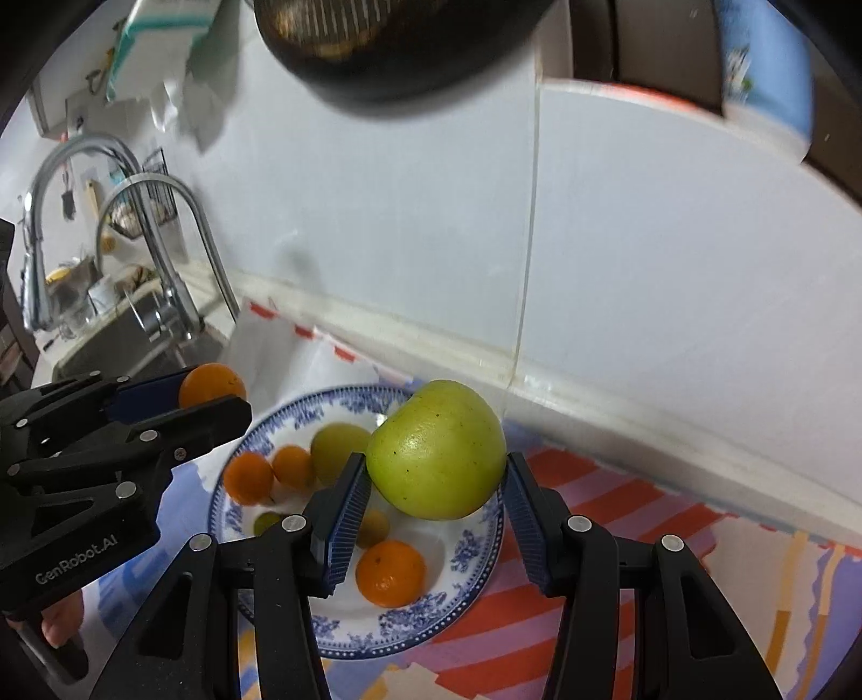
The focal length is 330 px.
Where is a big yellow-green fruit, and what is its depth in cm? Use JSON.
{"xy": [435, 460], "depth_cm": 9.6}
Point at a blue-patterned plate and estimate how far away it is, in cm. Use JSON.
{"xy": [459, 550], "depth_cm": 18.6}
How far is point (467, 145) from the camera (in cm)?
15.8
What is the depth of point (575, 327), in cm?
19.6
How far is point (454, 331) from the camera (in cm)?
25.9
